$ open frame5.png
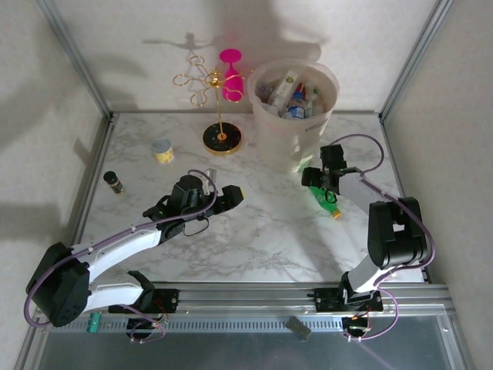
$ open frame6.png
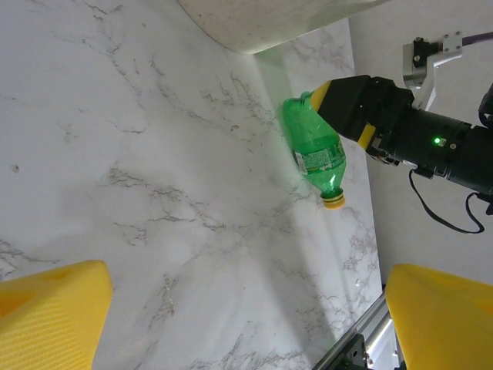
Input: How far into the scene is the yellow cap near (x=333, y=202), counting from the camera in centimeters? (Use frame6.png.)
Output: Its depth is about 41.8 centimeters.
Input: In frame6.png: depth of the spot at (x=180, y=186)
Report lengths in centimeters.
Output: The camera is 26.3 centimeters from the spot at (x=180, y=186).
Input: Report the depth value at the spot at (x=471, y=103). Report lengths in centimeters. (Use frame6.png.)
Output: Roughly 57.3 centimeters.
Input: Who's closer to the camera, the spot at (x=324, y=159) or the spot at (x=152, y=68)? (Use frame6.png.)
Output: The spot at (x=152, y=68) is in front.
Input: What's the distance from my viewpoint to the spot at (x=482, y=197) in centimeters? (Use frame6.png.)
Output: About 28.2 centimeters from the camera.
